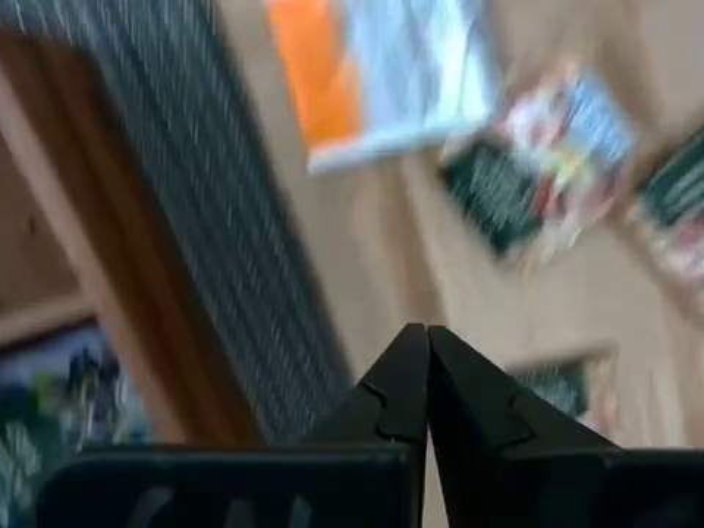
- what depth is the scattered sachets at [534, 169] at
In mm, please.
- The scattered sachets at [534, 169] sits 171 millimeters from the camera.
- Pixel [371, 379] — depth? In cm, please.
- The estimated depth of pixel [371, 379] from the camera is 7.7 centimeters.
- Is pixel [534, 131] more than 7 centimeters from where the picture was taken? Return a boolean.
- True
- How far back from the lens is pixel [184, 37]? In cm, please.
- The range from the camera to pixel [184, 37] is 17.3 centimeters.
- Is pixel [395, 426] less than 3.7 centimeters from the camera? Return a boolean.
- False
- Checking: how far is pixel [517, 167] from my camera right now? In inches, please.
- The distance from the camera to pixel [517, 167] is 6.7 inches.
